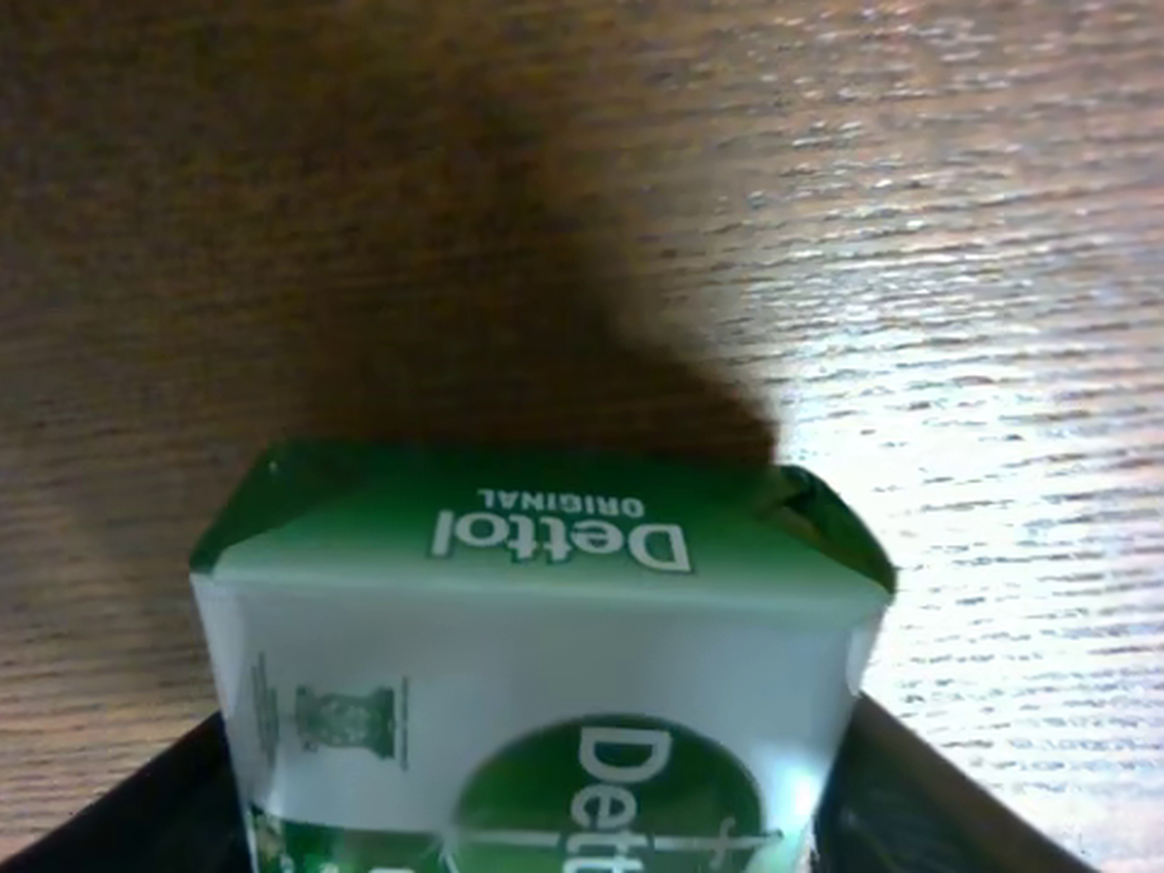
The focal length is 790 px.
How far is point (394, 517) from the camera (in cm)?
6.5
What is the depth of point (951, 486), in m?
0.086
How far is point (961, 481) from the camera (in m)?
0.086
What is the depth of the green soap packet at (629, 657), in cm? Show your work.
Physical size ≈ 5.2 cm
Endpoints: (212, 657), (866, 657)
Size in pixels = 866 - 212 = 654 px
Distance = focal length × physical size / size in pixels = 790 × 5.2 / 654 = 6.3 cm
